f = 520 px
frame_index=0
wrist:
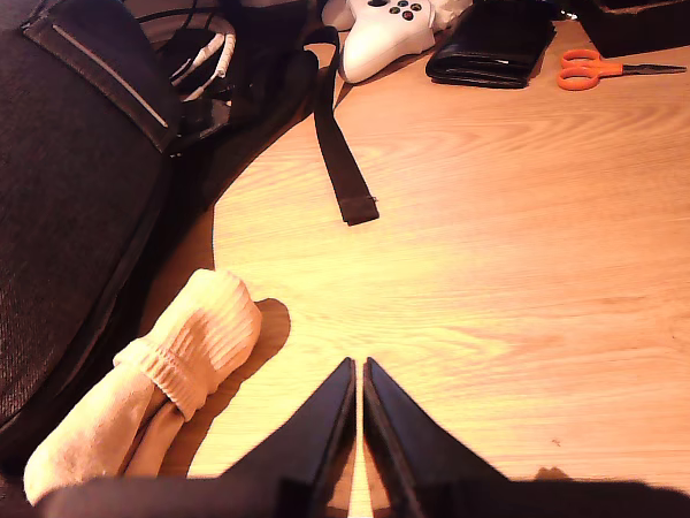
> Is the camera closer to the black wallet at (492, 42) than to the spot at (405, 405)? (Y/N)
N.
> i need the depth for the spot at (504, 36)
44.0 centimetres.
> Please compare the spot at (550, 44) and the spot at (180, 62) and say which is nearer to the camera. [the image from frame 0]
The spot at (550, 44).
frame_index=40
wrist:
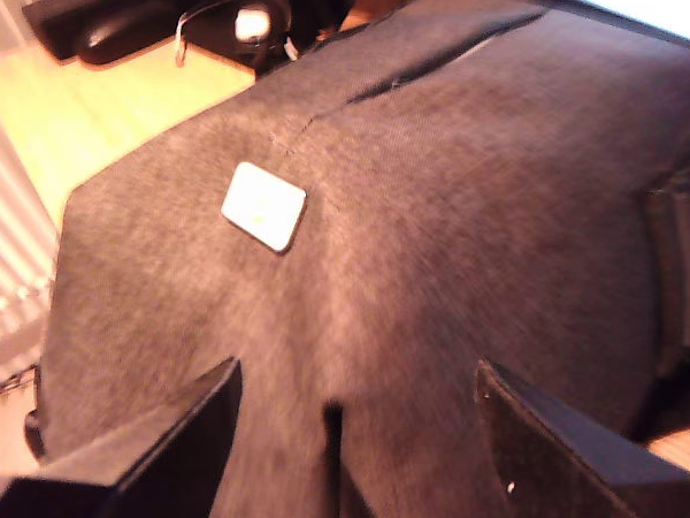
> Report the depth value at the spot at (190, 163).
26.9 centimetres.
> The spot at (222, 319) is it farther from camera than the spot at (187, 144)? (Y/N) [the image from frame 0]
N.
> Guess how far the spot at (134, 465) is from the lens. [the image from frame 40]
8.1 centimetres.
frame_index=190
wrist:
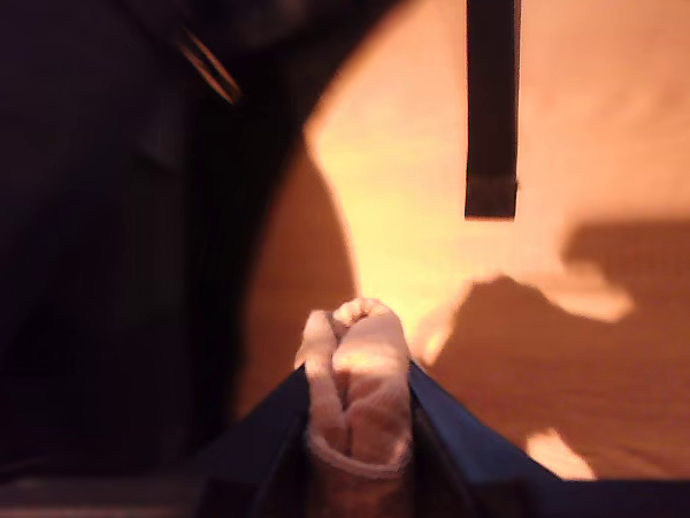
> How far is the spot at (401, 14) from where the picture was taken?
32.8 centimetres.
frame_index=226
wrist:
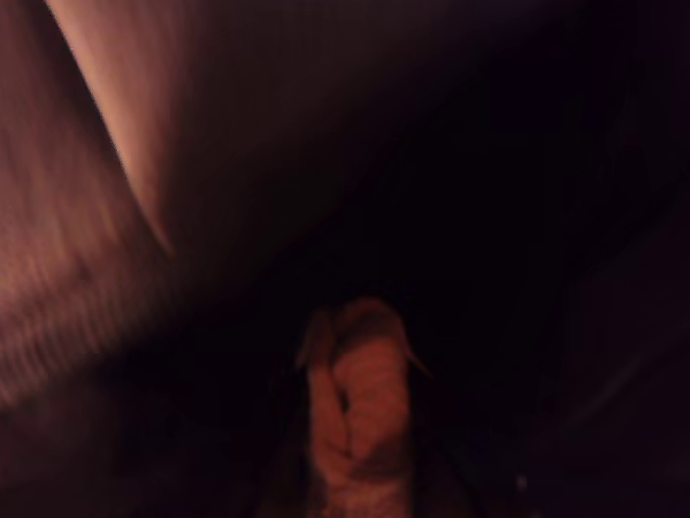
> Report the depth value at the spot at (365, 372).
11.3 centimetres.
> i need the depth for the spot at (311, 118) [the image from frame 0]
45.4 centimetres.
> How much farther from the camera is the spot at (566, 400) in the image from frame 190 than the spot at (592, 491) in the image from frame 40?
18.3 centimetres.
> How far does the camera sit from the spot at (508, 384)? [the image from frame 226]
15.9 centimetres.
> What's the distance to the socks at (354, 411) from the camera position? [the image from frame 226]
10.8 centimetres.
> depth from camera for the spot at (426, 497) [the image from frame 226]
9.8 centimetres.
